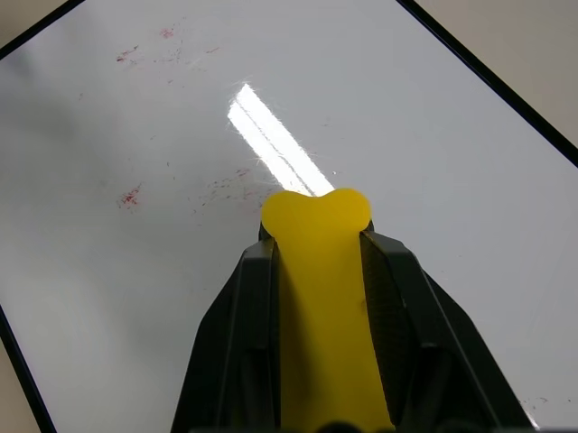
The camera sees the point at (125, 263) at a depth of 13 centimetres.
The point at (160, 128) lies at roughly 14 centimetres from the camera.
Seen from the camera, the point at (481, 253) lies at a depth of 12 centimetres.
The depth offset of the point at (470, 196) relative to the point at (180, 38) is -3 centimetres.
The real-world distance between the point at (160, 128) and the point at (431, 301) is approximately 12 centimetres.
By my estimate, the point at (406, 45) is 14 centimetres from the camera.
